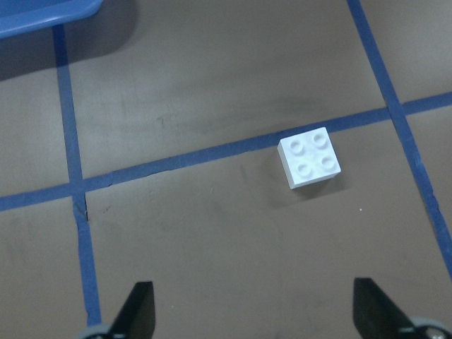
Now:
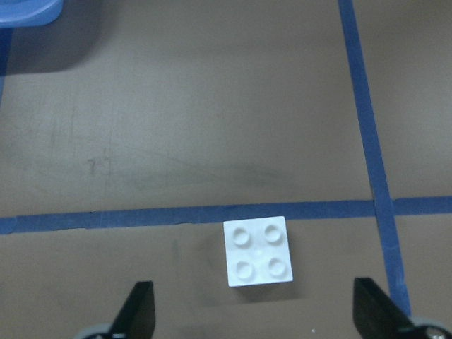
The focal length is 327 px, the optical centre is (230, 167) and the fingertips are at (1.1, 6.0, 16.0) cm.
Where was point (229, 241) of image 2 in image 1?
[289, 152]
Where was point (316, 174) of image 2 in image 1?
[340, 95]
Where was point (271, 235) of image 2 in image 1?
[319, 142]
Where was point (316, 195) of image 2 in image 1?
[342, 112]
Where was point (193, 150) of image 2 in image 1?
[239, 95]
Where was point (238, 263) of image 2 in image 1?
[298, 166]
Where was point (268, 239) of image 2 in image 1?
[317, 145]
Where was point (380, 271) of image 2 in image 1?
[402, 158]
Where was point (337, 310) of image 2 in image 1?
[375, 191]
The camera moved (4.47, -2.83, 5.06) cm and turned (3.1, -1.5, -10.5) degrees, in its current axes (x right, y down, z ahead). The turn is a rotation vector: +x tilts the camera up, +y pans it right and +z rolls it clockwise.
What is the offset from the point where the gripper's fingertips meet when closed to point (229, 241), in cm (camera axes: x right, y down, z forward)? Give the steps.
In image 1: (289, 152)
Lens distortion: small
Corrected for the turn = (289, 152) rotated by (-3.1, 1.5, 10.5) degrees = (298, 181)
Parallax in x = 298 - 229 = 69 px
Pixels from centre = 298 - 230 = 68 px
Depth = (focal length · move right - pixels from centre · move ahead) / parallax = (327 · 4.47 - 68 · 5.06) / 69 = (1461.69 - 344.08) / 69 = 1117.61 / 69 = 16.2 cm
Right of the camera = (x - centre x) · depth / focal length = (229 - 230) · 16.2 / 327 = 0.0 cm
Down from the camera = (y - centre y) · depth / focal length = (241 - 167) · 16.2 / 327 = 3.7 cm
Offset = (right, down, depth) - fingertips = (0.0, 3.7, 16.2) - (1.1, 6.0, 16.0) = (-1.1, -2.3, 0.2) cm
Between the fingers? no
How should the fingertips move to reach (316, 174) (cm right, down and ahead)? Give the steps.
In image 1: (340, 95)
Lens distortion: small
Corrected for the turn = (340, 95) rotated by (-3.1, 1.5, 10.5) degrees = (358, 135)
Parallax in x = 358 - 316 = 42 px
Pixels from centre = 358 - 230 = 128 px
Depth = (focal length · move right - pixels from centre · move ahead) / parallax = (327 · 4.47 - 128 · 5.06) / 42 = (1461.69 - 647.68) / 42 = 814.01 / 42 = 19.4 cm
Right of the camera = (x - centre x) · depth / focal length = (316 - 230) · 19.4 / 327 = 5.1 cm
Down from the camera = (y - centre y) · depth / focal length = (174 - 167) · 19.4 / 327 = 0.4 cm
Offset = (right, down, depth) - fingertips = (5.1, 0.4, 19.4) - (1.1, 6.0, 16.0) = (4.0, -5.6, 3.4) cm
Between the fingers? no
